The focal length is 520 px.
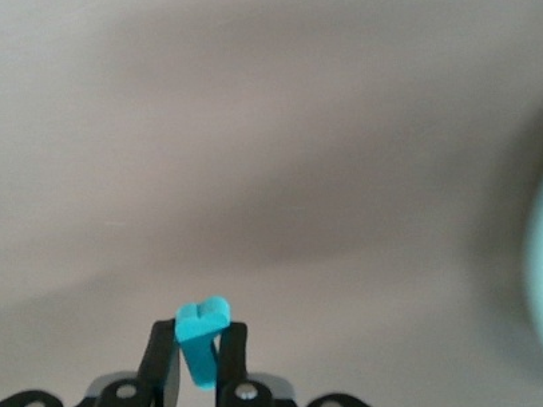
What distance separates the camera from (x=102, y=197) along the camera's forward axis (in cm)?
21.6

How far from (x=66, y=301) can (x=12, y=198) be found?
5.4 centimetres

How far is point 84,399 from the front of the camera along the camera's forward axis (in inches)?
4.88

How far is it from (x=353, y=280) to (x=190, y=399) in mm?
102

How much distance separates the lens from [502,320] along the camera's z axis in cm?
27.6

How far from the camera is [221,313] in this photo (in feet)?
0.502

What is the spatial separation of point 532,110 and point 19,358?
26.0cm

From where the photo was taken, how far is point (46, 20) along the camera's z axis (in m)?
0.186

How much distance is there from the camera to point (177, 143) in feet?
0.700

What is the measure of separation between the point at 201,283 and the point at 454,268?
0.122m

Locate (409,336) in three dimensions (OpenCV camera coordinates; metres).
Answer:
(0.069, 0.067, 0.271)

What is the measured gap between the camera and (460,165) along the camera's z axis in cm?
23.9

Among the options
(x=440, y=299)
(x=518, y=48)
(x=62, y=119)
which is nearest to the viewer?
(x=62, y=119)

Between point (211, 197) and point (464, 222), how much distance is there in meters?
0.120

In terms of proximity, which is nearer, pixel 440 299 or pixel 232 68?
pixel 232 68

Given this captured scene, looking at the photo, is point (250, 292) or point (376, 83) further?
point (250, 292)

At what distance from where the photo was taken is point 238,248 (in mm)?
237

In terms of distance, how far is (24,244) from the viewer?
218 millimetres

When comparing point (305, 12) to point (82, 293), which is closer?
point (305, 12)

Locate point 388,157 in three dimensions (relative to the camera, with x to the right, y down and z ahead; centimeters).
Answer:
(5.1, -2.1, 23.2)

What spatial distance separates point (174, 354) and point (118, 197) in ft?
0.295

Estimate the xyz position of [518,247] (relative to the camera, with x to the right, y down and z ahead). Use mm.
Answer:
(119, 21, 260)

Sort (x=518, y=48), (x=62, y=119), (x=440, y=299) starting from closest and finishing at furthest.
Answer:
(x=62, y=119)
(x=518, y=48)
(x=440, y=299)
